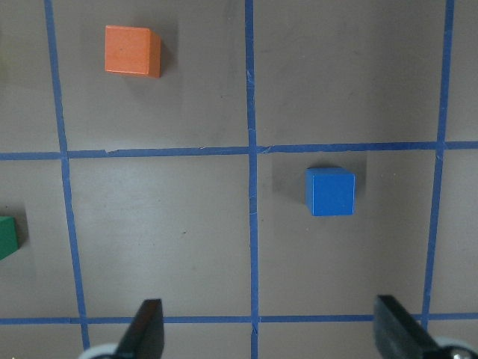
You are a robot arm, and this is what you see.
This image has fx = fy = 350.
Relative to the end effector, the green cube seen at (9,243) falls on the left.
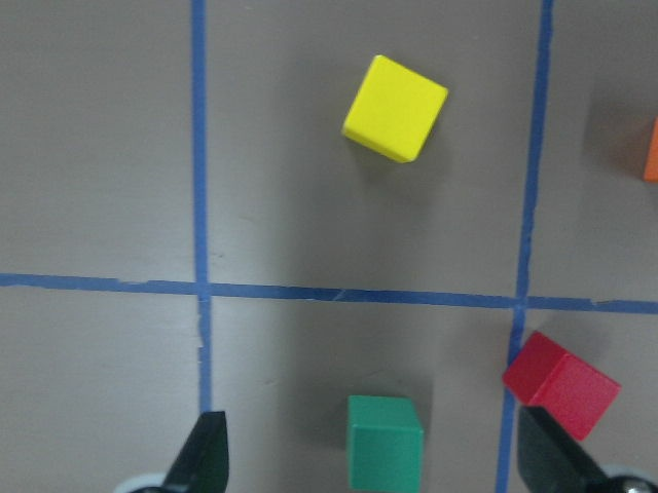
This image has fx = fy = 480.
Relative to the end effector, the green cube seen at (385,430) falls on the right.
